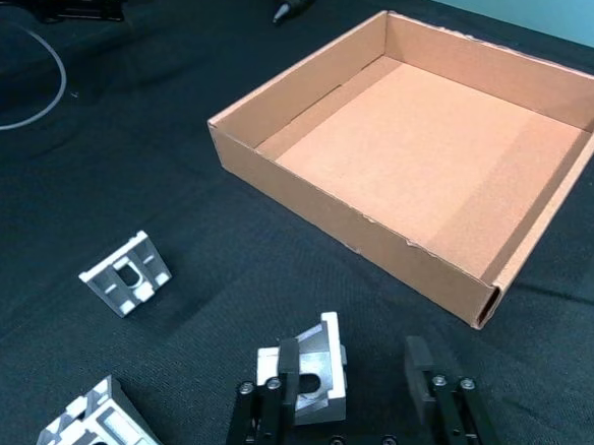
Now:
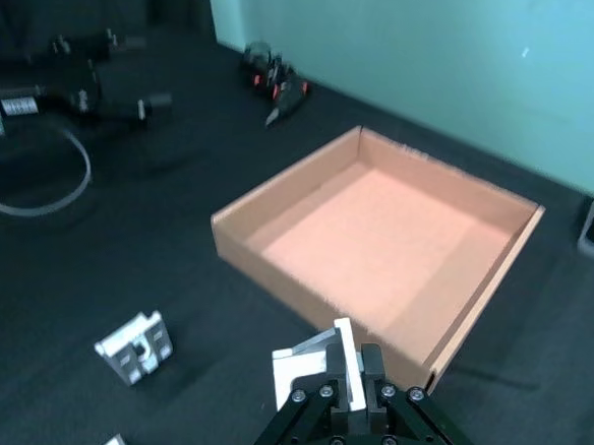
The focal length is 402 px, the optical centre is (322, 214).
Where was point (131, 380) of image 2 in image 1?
[123, 311]
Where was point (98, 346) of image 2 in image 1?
[82, 274]
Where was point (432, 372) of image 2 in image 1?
[497, 287]
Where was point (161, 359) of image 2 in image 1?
[157, 285]
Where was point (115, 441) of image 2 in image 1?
[105, 382]
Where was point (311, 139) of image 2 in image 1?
[329, 35]
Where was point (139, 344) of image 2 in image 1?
[126, 269]
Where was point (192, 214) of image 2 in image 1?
[192, 126]
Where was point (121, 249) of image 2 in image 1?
[112, 168]
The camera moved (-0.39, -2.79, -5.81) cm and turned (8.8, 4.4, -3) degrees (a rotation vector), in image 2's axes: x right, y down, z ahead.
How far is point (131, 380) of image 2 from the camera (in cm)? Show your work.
Same point in image 1: (123, 311)
Lens distortion: small
Without the rotation = (123, 311) rotated by (-8.8, -4.4, 3) degrees = (64, 373)
Parallax in x = 64 − 131 = -67 px
Pixels from centre = 64 − 322 = -258 px
Depth = (focal length × move right − pixels from centre × move ahead) / parallax = (402 × (-0.39) − (-258) × (-5.81)) / (-67) = (-156.78 − 1498.98) / (-67) = -1655.76 / (-67) = 24.7 cm
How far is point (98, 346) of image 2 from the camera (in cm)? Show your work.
Same point in image 1: (82, 274)
Lens distortion: small
Without the rotation = (82, 274) rotated by (-8.8, -4.4, 3) degrees = (24, 329)
Parallax in x = 24 − 98 = -74 px
Pixels from centre = 24 − 322 = -298 px
Depth = (focal length × move right − pixels from centre × move ahead) / parallax = (402 × (-0.39) − (-298) × (-5.81)) / (-74) = (-156.78 − 1731.38) / (-74) = -1888.16 / (-74) = 25.5 cm
